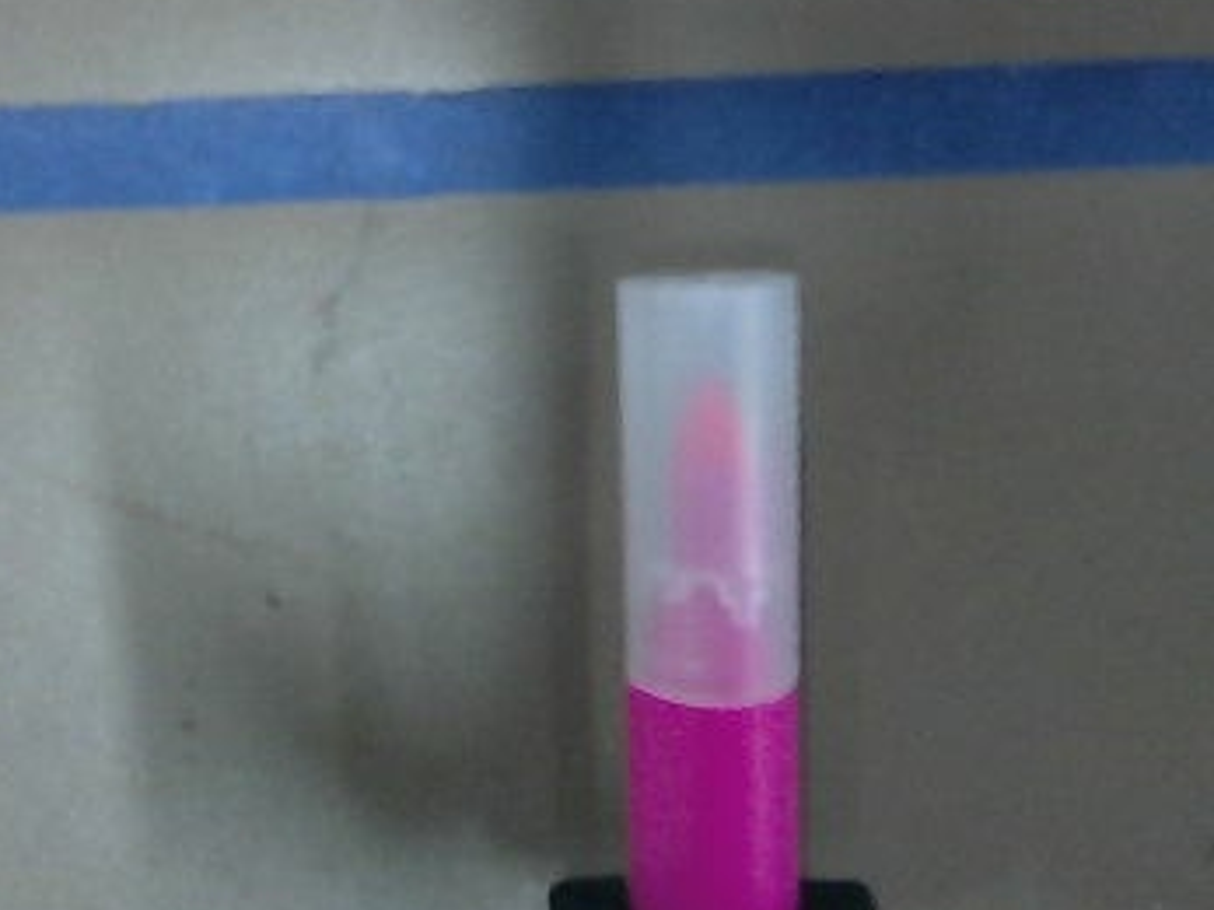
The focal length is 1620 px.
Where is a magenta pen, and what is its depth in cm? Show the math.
Location: (708, 341)
Opposite edges: (630, 755), (794, 753)
Apparent size = √((794 − 630)² + (755 − 753)²) = 164 px
True size ≈ 1.5 cm
Distance from the camera = focal length × true size ÷ apparent size = 1620 × 1.5 ÷ 164 = 14.8 cm
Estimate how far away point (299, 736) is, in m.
0.164
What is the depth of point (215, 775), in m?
0.164
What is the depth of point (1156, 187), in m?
0.155
